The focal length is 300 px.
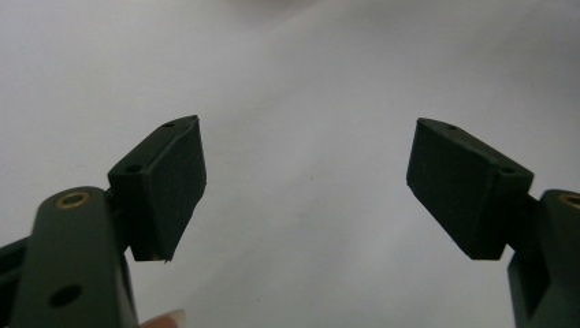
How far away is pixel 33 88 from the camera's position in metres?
0.205

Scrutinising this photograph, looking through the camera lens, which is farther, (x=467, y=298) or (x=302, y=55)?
(x=302, y=55)

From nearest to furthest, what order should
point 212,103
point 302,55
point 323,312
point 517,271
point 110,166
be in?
point 517,271 < point 323,312 < point 110,166 < point 212,103 < point 302,55

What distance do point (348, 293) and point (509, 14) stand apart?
26.9cm

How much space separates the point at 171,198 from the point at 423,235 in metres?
0.136

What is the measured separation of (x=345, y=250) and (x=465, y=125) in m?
0.121

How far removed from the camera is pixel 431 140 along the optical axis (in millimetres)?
96

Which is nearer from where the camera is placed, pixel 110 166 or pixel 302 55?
pixel 110 166

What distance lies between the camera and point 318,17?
24.4 cm

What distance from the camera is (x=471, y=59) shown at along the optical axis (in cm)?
22.6

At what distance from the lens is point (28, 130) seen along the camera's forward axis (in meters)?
0.189

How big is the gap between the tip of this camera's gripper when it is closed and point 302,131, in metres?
0.086

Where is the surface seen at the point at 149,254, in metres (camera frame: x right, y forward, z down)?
(-0.038, 0.080, 0.024)

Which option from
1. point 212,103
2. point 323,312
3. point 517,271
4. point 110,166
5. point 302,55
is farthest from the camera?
point 302,55

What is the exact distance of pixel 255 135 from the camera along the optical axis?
0.190 meters

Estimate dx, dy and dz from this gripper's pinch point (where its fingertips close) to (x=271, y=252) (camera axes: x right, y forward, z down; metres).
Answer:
(-0.015, 0.049, 0.051)

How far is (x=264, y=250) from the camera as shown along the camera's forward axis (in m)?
0.157

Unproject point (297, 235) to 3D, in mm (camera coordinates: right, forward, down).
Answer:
(4, 161, 39)

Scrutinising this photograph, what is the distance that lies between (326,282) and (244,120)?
4.35 inches

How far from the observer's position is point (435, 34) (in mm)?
237

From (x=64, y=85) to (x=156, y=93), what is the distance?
0.216 ft

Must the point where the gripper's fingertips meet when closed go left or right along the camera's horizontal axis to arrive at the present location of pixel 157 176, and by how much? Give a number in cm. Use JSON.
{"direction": "left", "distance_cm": 3.9}

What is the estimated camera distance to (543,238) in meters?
0.064

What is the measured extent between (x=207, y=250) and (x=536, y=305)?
13.6cm

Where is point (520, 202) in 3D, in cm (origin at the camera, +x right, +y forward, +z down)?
(5.8, 7.4, 1.0)

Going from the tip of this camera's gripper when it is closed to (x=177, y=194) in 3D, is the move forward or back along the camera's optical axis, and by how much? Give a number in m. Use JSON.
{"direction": "back", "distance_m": 0.020}

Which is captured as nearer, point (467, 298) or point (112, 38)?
point (467, 298)
